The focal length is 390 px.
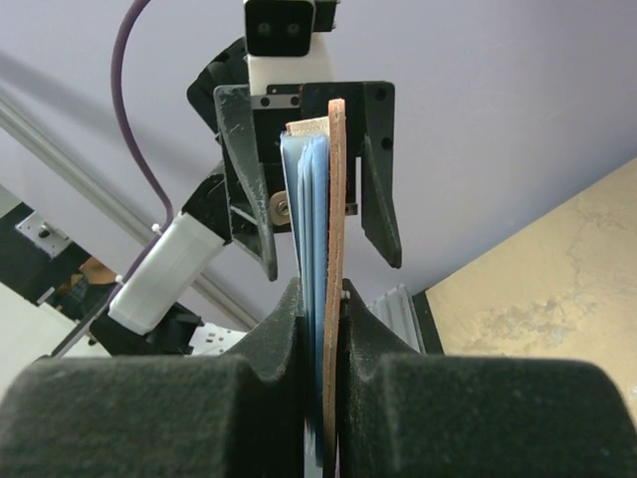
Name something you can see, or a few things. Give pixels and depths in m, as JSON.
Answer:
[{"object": "card holder", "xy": [325, 228], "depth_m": 0.094}]

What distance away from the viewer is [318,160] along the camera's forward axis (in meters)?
0.092

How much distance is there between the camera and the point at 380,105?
0.253 m

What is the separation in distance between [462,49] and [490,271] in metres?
0.355

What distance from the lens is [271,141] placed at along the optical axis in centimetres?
26.3

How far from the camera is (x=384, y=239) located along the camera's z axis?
23.0cm

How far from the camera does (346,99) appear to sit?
0.255 meters

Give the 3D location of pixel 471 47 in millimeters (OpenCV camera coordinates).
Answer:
(220, -296, 581)

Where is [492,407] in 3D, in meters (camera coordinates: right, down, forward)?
(0.014, 0.013, 0.031)

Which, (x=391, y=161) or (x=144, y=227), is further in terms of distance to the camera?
(x=144, y=227)

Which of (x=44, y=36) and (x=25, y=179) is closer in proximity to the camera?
(x=44, y=36)

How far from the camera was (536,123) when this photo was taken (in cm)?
62.6

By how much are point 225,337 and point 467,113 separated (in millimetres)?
500

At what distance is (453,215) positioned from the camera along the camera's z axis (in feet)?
2.326

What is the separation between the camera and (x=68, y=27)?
23.27 inches

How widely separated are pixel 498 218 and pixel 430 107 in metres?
0.240

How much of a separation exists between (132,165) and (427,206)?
533mm

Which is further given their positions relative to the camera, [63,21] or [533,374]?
[63,21]
